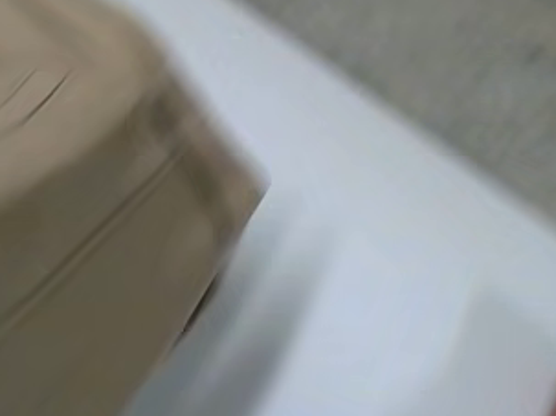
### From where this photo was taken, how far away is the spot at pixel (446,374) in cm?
34.6

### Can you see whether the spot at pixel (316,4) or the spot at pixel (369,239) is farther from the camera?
spot at pixel (316,4)

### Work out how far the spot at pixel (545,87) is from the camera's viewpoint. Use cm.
56.9

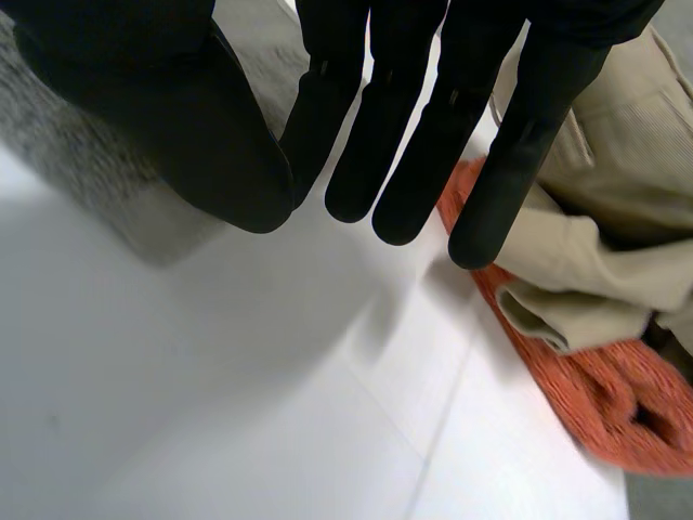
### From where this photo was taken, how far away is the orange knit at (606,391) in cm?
21.6

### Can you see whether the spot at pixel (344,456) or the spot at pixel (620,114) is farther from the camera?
spot at pixel (620,114)

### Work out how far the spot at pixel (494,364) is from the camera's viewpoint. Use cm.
20.9

